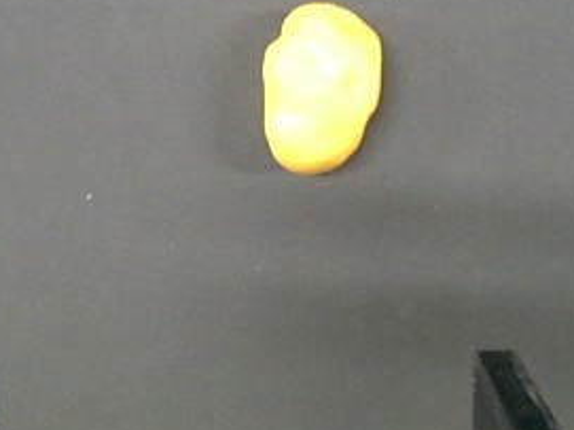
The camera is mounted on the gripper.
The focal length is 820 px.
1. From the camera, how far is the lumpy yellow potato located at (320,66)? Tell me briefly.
Roughly 429 millimetres from the viewpoint.
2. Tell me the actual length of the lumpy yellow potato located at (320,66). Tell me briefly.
Somewhere around 92 millimetres.
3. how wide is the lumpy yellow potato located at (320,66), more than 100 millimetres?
no
